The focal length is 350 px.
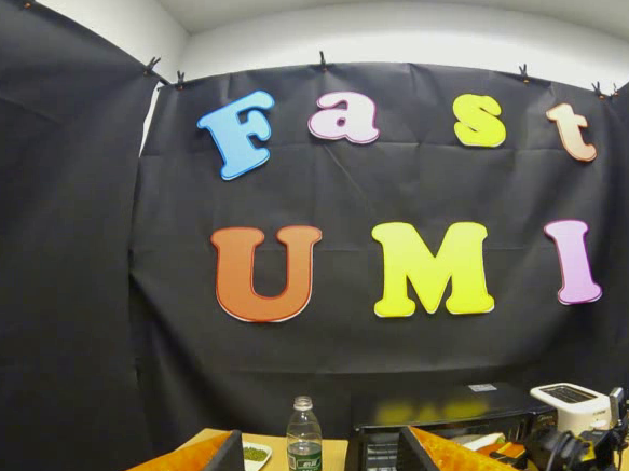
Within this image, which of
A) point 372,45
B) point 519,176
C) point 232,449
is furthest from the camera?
point 372,45

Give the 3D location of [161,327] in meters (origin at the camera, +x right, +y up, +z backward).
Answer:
(-0.437, -0.279, -0.872)

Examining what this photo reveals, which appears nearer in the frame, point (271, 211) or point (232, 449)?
point (232, 449)

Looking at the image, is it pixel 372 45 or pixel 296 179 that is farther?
pixel 372 45

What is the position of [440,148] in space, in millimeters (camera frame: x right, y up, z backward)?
(387, 322, -1001)

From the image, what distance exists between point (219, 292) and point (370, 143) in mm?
668

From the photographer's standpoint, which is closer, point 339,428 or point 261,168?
point 339,428

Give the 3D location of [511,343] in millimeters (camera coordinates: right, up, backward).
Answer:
(535, -313, -777)

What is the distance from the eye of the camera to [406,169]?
0.992 meters

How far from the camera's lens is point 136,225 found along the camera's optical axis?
950mm

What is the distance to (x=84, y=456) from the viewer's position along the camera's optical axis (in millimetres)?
537

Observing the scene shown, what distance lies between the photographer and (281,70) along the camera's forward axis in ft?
3.687

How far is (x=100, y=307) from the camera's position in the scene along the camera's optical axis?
745 mm

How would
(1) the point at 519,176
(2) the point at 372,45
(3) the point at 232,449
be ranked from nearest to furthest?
(3) the point at 232,449
(1) the point at 519,176
(2) the point at 372,45

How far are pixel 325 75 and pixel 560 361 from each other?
128.9cm

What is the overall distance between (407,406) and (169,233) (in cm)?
81.1

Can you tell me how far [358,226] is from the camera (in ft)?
3.124

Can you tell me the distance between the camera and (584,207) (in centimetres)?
85.4

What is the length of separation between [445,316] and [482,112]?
31.00 inches

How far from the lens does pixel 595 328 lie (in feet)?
2.430

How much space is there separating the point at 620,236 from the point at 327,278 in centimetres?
96.4

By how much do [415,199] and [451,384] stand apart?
0.593m

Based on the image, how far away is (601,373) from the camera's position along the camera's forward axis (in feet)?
2.255
